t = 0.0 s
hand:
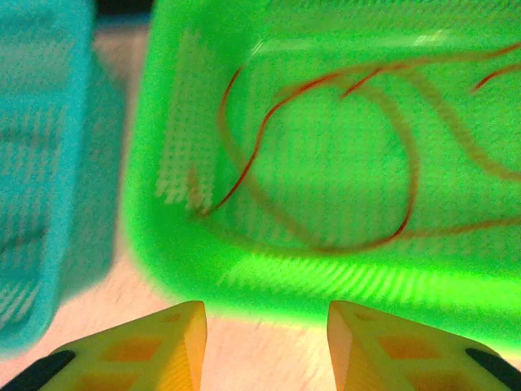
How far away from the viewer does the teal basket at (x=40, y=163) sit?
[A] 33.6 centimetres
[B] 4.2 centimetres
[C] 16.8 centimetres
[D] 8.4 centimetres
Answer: [A] 33.6 centimetres
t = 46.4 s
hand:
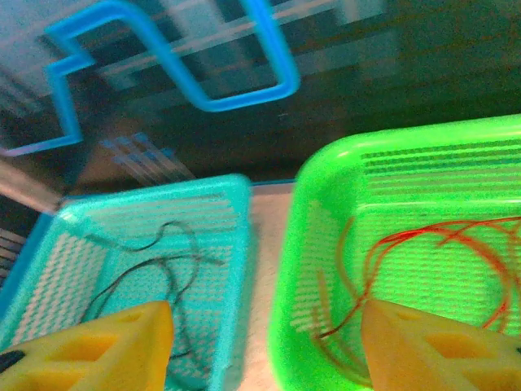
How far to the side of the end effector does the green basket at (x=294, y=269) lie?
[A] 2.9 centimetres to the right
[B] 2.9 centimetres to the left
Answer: [A] 2.9 centimetres to the right
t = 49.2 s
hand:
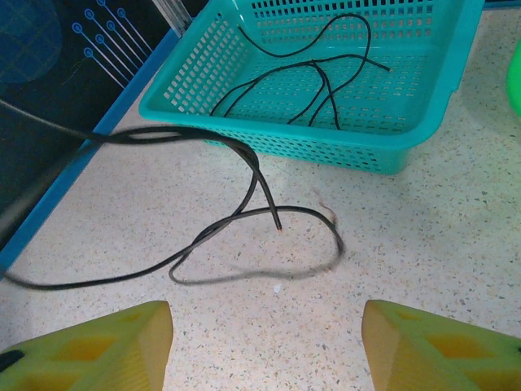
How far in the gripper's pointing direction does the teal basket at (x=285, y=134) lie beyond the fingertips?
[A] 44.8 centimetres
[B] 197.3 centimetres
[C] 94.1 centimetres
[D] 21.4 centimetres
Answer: [D] 21.4 centimetres
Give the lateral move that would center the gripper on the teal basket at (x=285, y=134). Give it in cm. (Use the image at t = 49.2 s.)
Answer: 1.9 centimetres to the right.
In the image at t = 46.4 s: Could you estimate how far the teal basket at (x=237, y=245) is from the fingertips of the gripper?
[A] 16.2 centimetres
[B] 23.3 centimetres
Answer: [B] 23.3 centimetres
